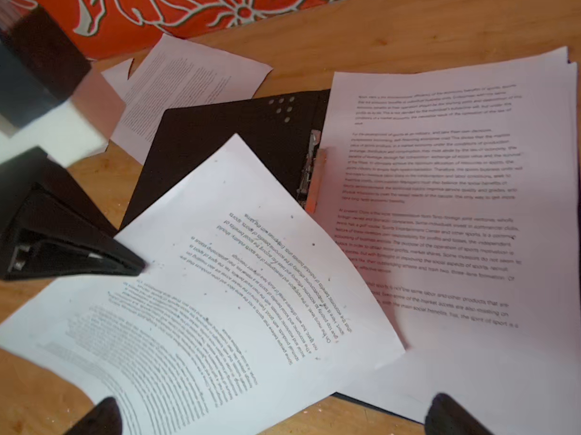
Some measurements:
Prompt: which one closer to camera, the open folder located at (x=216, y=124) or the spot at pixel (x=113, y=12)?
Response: The open folder located at (x=216, y=124)

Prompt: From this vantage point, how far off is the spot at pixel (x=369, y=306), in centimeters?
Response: Approx. 23.9 centimeters

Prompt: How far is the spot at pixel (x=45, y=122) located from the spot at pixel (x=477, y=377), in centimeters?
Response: Approx. 28.6 centimeters

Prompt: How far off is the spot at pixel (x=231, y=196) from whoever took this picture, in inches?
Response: Approx. 7.6 inches

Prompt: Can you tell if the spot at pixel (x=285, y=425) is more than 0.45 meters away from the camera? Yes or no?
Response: No

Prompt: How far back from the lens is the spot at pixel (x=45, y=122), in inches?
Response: Approx. 4.8 inches

